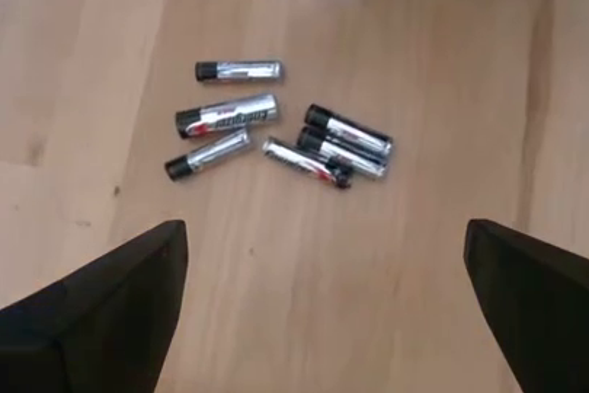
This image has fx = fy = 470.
### From the camera's view, which side of the gripper is the silver battery @ (186,165) on, left or right?
Left.

### If the slim battery @ (367,140) were slid straight toward the silver battery @ (186,165), would it move right or left across the image?
Left.

